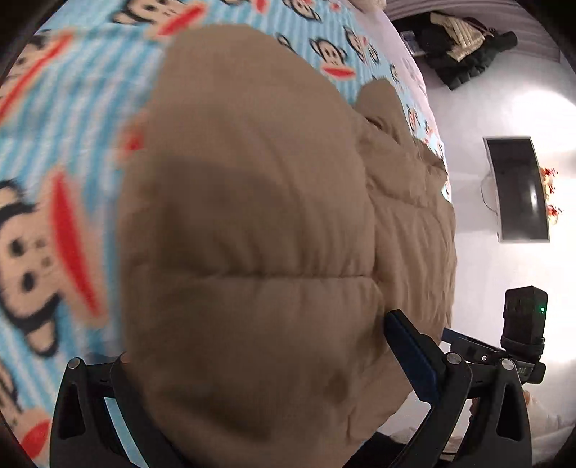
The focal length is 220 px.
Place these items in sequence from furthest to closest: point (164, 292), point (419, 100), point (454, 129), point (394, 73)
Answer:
1. point (454, 129)
2. point (419, 100)
3. point (394, 73)
4. point (164, 292)

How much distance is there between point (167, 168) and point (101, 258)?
50 millimetres

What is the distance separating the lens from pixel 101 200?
6.8 centimetres

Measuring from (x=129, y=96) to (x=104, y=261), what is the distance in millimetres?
82

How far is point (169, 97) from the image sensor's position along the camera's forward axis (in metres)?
0.06

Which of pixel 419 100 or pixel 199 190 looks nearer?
pixel 199 190

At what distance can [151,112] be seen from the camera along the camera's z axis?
0.204 ft

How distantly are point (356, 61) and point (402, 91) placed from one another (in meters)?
0.27

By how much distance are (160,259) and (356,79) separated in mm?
315

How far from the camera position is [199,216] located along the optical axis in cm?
6.2

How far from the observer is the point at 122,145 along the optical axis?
7.3cm

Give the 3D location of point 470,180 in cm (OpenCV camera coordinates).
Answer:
(125.3, -45.1, 110.5)

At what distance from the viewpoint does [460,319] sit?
115.5 centimetres

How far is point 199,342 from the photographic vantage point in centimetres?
5.7

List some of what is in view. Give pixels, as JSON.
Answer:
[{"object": "dark screen", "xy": [518, 187]}]

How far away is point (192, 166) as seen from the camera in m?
0.06

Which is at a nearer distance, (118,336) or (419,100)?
(118,336)

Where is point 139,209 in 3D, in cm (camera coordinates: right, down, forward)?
(-4.9, -1.2, 5.9)
